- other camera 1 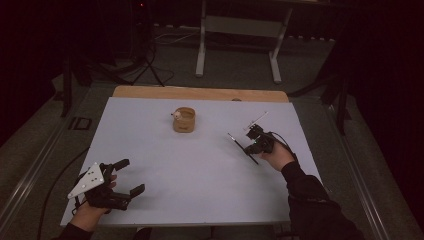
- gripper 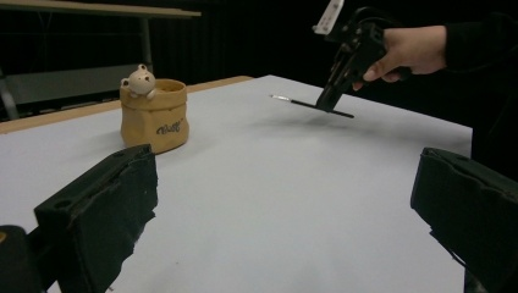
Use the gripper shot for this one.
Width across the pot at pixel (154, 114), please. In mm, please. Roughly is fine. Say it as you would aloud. seventy-three millimetres
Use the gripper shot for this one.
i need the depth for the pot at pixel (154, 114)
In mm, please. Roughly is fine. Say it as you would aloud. three hundred seven millimetres
